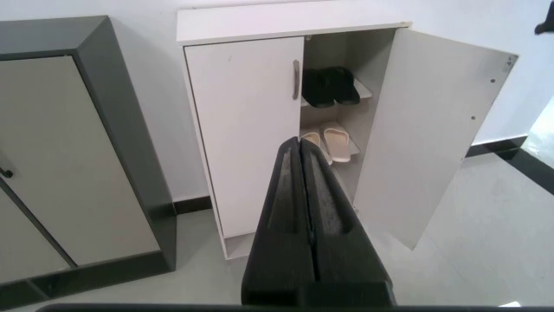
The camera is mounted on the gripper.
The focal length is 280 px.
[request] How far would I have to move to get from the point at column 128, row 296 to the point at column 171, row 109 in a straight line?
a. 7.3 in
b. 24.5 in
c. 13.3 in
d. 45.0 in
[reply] b.
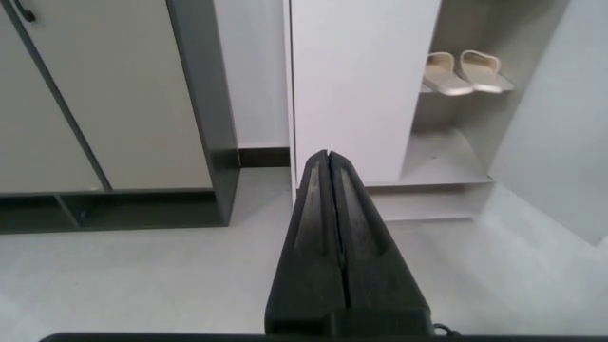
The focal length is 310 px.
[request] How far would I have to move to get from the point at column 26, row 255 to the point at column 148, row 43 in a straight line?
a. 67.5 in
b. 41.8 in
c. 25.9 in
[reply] c.
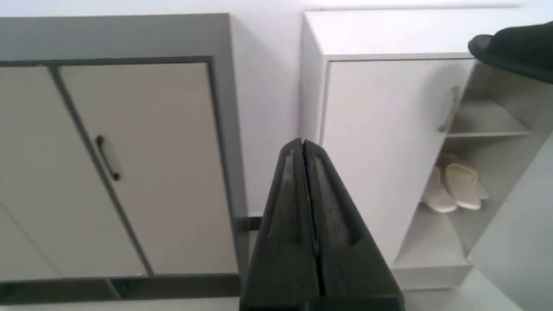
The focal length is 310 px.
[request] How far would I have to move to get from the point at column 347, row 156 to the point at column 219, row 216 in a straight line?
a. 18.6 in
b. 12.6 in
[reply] b.
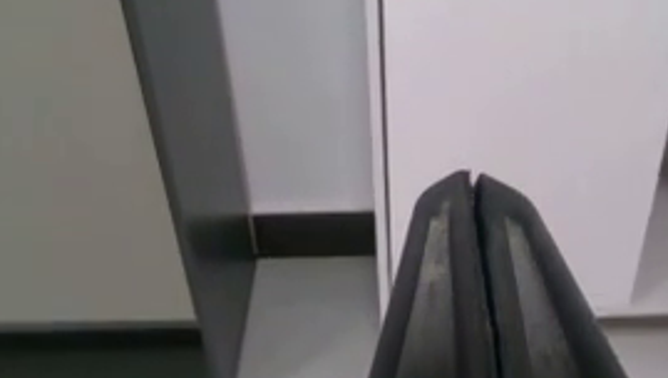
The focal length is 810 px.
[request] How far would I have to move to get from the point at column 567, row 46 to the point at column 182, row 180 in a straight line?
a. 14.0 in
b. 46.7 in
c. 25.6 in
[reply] a.
